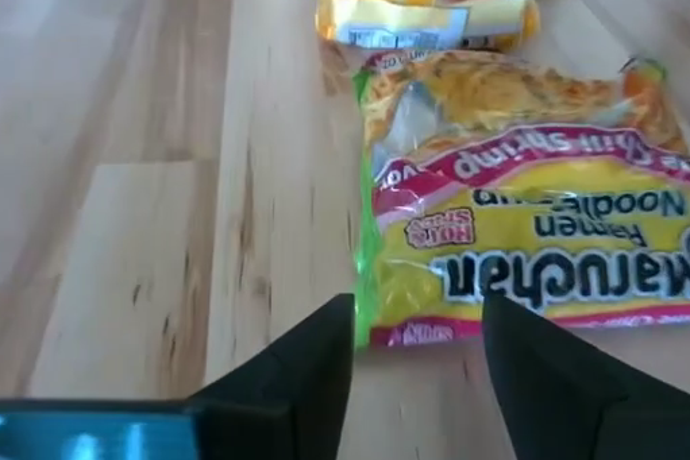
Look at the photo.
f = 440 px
Seen from the gripper's frame, the fingertips reach the yellow Maruchan noodle packet at (546, 201) by moving 3.6 cm right, 2.2 cm up and 2.7 cm forward.
